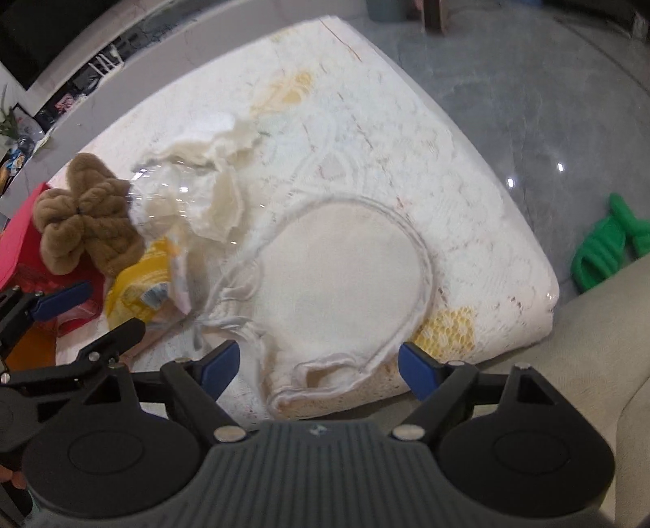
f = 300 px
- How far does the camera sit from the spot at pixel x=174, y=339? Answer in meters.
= 0.220
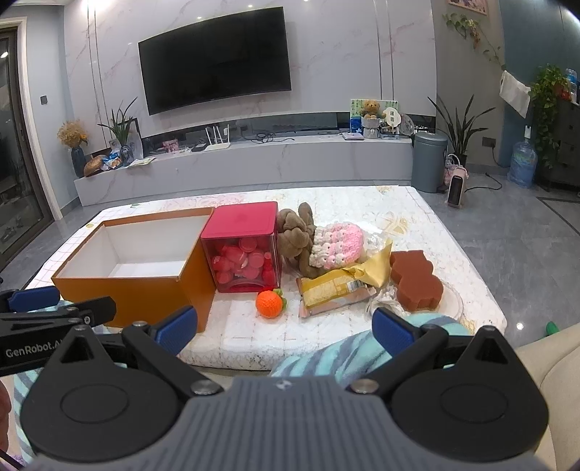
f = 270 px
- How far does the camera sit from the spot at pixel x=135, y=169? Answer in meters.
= 1.973
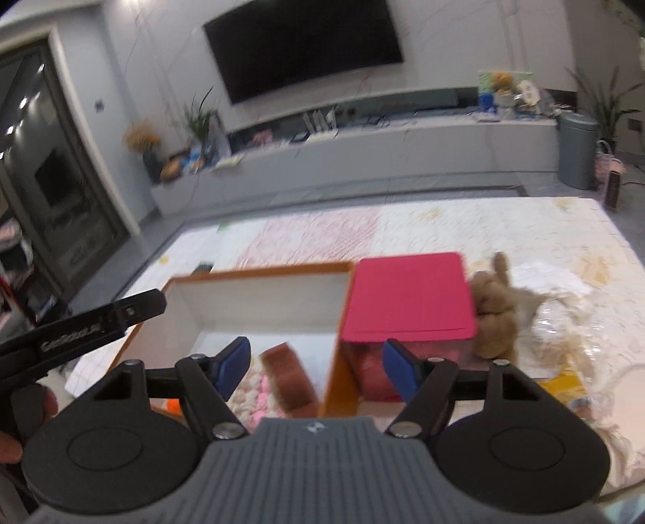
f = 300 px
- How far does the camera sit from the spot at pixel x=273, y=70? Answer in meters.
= 1.578
